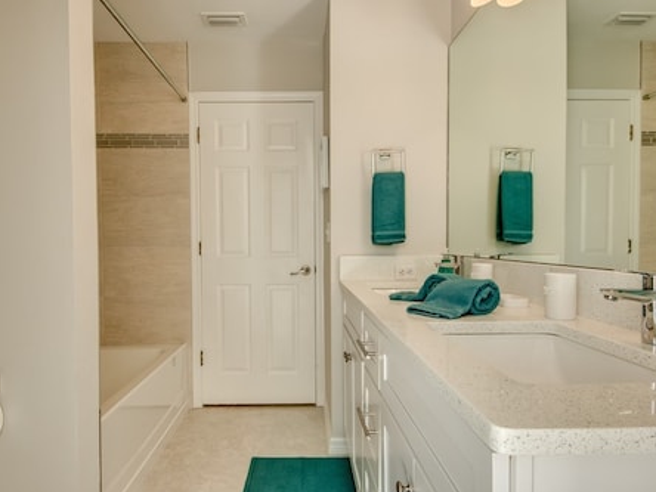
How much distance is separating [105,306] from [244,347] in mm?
955

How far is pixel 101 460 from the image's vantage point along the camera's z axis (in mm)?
1402

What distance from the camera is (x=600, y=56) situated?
1052 mm

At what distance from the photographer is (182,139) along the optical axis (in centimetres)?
260

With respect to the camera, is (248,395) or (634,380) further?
(248,395)

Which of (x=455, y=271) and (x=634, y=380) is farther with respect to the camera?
(x=455, y=271)

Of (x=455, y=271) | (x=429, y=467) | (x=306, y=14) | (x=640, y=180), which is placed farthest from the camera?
(x=306, y=14)

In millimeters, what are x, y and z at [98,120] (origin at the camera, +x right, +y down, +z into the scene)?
(-1518, -828, 2550)

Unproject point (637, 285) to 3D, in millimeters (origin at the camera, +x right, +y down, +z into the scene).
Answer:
(726, 93, 985)

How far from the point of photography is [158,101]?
8.48ft

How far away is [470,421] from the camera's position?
0.52 meters

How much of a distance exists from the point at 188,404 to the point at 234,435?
0.50 m

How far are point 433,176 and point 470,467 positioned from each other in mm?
1697

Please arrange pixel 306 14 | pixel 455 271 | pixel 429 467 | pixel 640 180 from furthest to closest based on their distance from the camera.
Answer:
1. pixel 306 14
2. pixel 455 271
3. pixel 640 180
4. pixel 429 467

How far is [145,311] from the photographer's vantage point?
2.60m

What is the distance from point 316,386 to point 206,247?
1.19 meters

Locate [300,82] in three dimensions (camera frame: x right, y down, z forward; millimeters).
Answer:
(-190, -1091, 2647)

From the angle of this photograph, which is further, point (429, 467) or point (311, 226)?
point (311, 226)

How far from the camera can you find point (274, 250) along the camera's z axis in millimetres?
2675

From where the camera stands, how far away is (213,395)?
2.66 m

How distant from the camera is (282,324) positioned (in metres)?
2.69

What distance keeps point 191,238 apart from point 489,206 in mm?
1833

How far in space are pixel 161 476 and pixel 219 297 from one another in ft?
3.60
